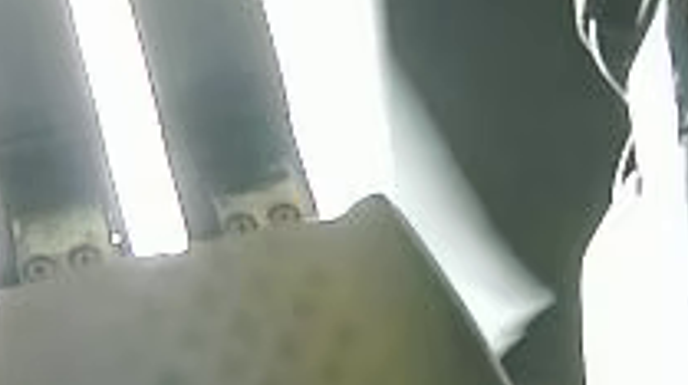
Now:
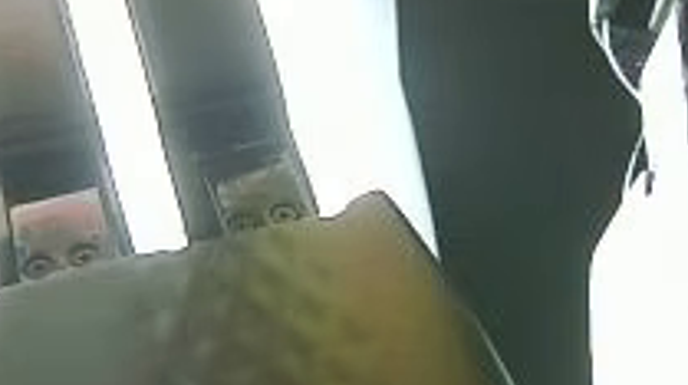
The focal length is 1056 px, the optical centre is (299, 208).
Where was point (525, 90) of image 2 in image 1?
out of view
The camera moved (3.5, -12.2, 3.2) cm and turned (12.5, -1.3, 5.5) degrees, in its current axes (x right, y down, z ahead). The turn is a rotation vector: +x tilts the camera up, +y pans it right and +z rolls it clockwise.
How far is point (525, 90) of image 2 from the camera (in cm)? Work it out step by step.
Match in image 1: out of view, so can't triangulate
Estimated depth ≈ 58.0 cm
